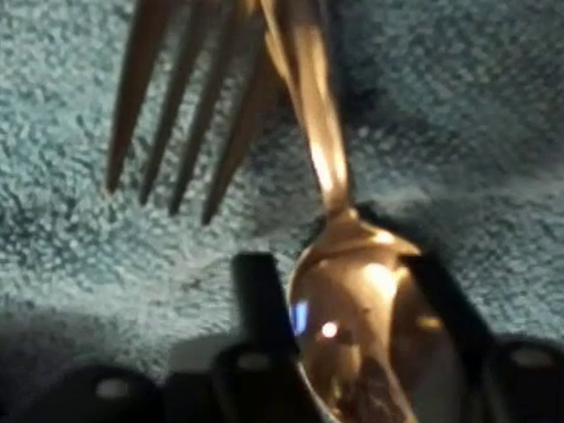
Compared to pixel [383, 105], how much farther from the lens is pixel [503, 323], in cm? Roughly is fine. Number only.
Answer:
3
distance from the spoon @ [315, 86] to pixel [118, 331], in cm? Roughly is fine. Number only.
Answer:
7
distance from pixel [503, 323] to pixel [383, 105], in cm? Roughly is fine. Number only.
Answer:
6
